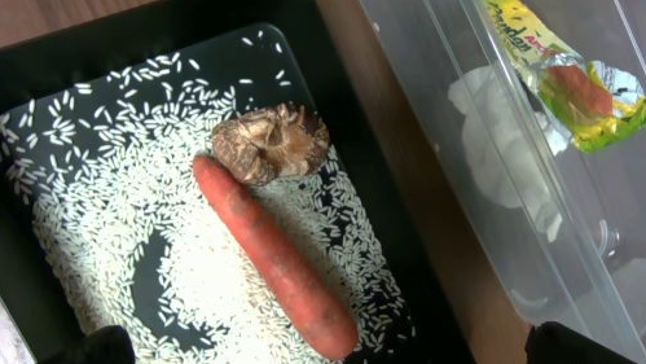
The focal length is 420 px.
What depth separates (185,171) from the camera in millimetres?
236

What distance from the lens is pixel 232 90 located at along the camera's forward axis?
246 millimetres

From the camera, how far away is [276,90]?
0.833ft

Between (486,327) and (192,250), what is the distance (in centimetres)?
20.3

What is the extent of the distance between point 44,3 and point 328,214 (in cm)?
19.0

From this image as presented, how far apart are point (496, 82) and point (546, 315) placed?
158 mm

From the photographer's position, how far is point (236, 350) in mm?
236

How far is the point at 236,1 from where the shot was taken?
9.09 inches

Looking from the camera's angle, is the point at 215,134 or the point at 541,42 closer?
the point at 215,134

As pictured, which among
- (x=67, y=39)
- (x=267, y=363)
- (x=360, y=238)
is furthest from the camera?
(x=360, y=238)

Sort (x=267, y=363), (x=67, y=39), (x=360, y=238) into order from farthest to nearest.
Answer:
(x=360, y=238), (x=267, y=363), (x=67, y=39)

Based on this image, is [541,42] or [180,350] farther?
[541,42]

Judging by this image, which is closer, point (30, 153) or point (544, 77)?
point (30, 153)

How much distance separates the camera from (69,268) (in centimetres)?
21.6

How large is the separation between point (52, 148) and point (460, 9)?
0.212 meters

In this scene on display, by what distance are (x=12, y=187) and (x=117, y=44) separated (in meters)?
0.089

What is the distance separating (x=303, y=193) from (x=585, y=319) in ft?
0.560

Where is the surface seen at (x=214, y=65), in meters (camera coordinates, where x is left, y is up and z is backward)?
(0.062, 0.067, -0.245)

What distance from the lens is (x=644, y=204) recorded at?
288 millimetres

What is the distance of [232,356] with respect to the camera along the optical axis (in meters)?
0.235

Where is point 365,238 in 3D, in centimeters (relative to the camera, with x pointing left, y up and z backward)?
(-2.7, -3.6, -26.3)

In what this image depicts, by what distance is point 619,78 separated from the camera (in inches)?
8.66

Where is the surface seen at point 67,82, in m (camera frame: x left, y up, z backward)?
(0.132, 0.051, -0.220)
